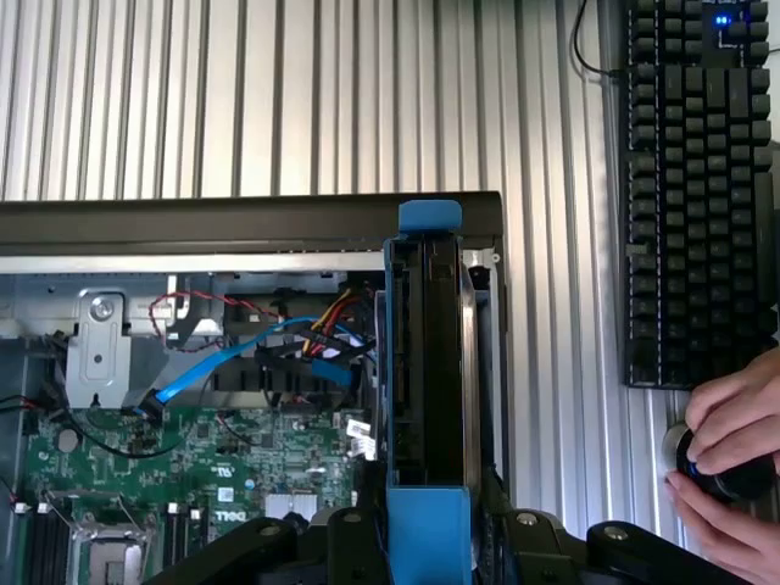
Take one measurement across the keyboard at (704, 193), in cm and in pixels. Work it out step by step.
Actual size ≈ 12.1 cm
Edge pixels: (623, 194), (770, 193)
Apparent size = sqrt((770 - 623)^2 + (194 - 193)^2) = 147 px
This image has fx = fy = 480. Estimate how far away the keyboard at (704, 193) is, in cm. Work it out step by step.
Depth = focal length * actual size / apparent size = 480 * 12.1 / 147 = 39.5 cm
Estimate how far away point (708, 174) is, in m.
0.42
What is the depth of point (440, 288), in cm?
12.5
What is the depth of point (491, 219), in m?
0.28
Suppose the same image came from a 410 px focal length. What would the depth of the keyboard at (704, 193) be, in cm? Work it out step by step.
Depth = focal length * actual size / apparent size = 410 * 12.1 / 147 = 33.7 cm
